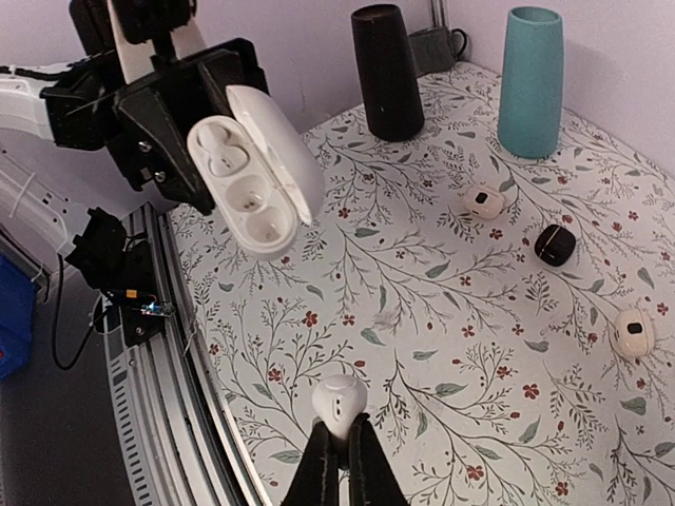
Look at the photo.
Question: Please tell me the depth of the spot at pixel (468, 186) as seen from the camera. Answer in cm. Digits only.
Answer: 47.6

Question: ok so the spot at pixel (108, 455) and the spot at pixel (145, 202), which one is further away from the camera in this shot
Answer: spot at pixel (145, 202)

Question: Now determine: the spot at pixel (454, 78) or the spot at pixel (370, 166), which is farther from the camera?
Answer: spot at pixel (454, 78)

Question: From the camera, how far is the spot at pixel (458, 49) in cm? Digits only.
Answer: 66.8

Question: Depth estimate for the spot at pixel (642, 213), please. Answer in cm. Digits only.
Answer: 37.2

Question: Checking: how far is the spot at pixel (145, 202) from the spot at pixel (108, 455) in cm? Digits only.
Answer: 47.8

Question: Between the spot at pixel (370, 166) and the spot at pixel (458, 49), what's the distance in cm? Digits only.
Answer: 39.2

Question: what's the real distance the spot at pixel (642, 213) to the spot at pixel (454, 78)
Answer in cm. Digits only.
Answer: 45.6

